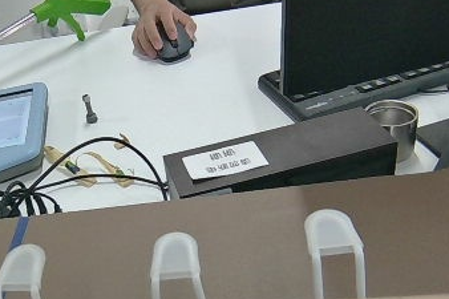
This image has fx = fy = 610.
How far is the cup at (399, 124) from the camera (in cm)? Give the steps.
True size ≈ 6.5 cm
Endpoints: (385, 100), (414, 148)
Size in the image = √((414 − 385)² + (148 − 100)²) = 56 px
Distance from the camera = focal length × true size / size in the image = 610 × 6.5 / 56 = 70.8 cm
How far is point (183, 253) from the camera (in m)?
0.260
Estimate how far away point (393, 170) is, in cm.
63.3
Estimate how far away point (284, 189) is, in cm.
52.9
